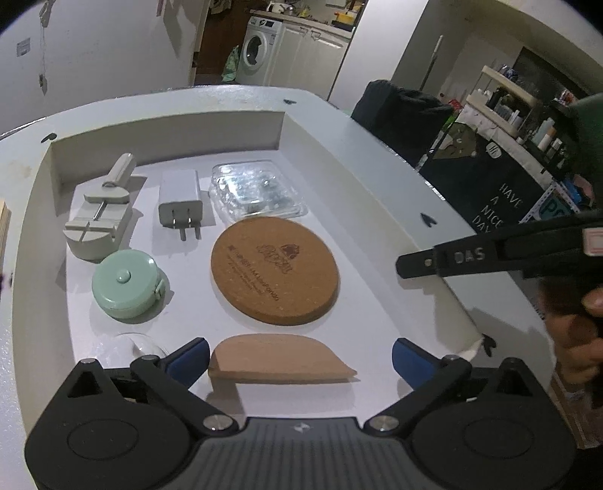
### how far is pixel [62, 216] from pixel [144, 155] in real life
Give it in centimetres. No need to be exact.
11

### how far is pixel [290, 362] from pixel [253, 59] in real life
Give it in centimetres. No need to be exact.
293

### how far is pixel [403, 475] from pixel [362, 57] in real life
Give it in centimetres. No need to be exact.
189

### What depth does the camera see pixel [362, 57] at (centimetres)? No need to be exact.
130

